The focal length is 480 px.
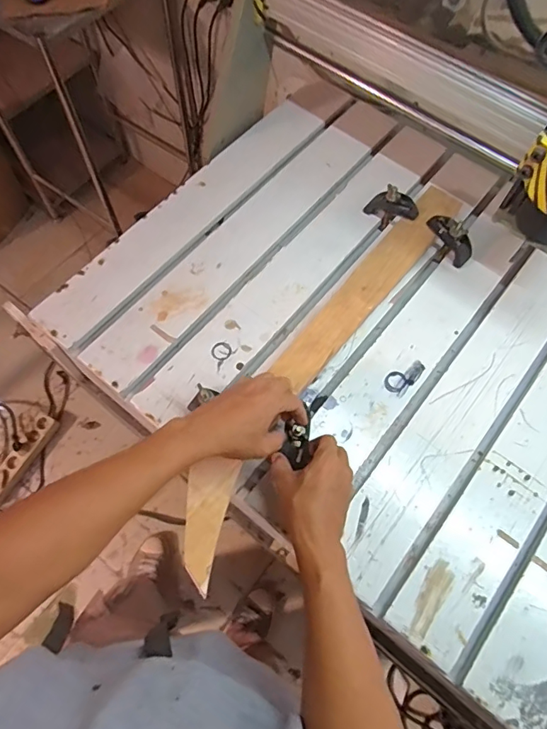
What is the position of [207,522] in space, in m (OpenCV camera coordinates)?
(-0.073, 0.174, 0.530)

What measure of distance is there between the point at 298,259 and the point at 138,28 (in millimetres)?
1023

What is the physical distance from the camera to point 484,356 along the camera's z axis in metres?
0.687

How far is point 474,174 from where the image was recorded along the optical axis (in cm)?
82.5

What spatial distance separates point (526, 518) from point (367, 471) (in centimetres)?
20.0

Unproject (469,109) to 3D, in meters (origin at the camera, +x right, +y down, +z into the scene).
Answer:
(0.327, -0.424, 0.800)

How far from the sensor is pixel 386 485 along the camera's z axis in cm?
60.9

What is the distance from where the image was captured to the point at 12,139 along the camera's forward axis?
4.865 feet

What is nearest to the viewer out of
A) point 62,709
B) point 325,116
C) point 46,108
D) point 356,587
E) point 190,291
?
point 62,709

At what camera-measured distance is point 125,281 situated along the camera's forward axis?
72.4 cm

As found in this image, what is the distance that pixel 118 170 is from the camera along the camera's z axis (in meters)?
1.851

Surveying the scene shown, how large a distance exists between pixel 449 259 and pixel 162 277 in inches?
17.51

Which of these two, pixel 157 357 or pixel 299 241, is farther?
pixel 299 241

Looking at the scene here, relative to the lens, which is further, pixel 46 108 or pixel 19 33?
pixel 46 108

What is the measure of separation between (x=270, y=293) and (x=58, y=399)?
1023mm

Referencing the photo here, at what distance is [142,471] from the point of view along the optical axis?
1.421 ft

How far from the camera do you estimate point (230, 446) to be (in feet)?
1.636

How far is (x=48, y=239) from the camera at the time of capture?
1.675m

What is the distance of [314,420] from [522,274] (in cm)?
40.7

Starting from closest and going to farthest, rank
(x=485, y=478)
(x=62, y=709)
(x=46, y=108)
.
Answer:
1. (x=62, y=709)
2. (x=485, y=478)
3. (x=46, y=108)

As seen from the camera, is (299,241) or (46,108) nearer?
(299,241)

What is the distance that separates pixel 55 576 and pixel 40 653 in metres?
0.067

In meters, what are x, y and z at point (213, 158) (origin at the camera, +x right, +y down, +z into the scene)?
(-0.105, -0.360, 0.840)
